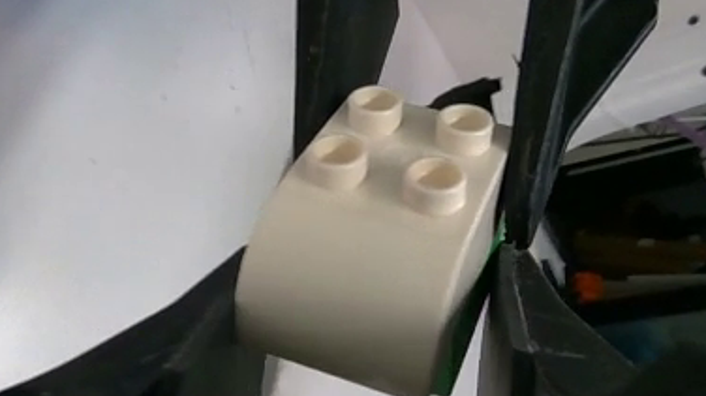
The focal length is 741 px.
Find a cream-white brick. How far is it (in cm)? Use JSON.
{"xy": [370, 237], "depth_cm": 10.9}
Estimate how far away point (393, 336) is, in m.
0.108
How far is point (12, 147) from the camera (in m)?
0.349
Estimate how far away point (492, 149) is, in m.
0.124
